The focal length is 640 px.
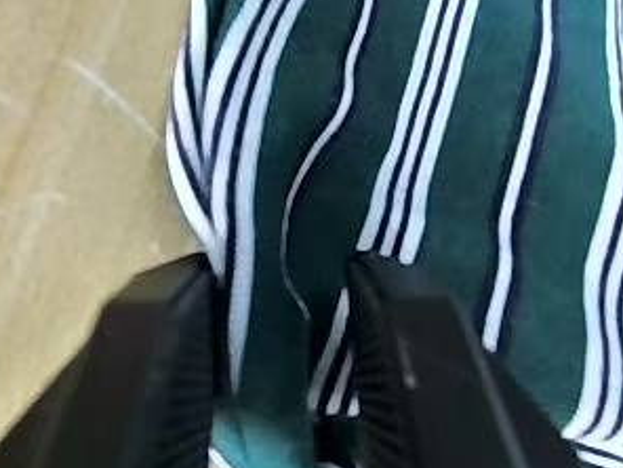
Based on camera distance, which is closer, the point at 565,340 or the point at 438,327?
the point at 438,327

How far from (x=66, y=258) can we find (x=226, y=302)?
0.027m

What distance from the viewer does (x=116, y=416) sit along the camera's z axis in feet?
0.202

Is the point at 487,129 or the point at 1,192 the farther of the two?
the point at 487,129

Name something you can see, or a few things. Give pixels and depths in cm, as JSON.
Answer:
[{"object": "T-shirt", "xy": [550, 83], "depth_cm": 13.5}]

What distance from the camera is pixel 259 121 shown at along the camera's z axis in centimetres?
10.4

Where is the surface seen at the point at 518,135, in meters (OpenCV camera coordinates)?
(0.039, -0.019, 0.128)

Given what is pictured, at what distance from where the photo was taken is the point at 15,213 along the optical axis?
9.3cm

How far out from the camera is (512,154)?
127 millimetres

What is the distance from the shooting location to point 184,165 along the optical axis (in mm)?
102

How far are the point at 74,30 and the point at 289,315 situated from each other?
2.29 inches

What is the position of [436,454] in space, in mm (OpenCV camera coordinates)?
(12, 21, 64)

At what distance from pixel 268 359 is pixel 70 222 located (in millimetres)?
38

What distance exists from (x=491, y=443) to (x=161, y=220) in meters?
0.065

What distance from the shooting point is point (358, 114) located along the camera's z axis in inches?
4.45

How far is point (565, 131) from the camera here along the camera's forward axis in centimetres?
13.3

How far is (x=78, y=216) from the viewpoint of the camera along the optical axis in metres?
0.100
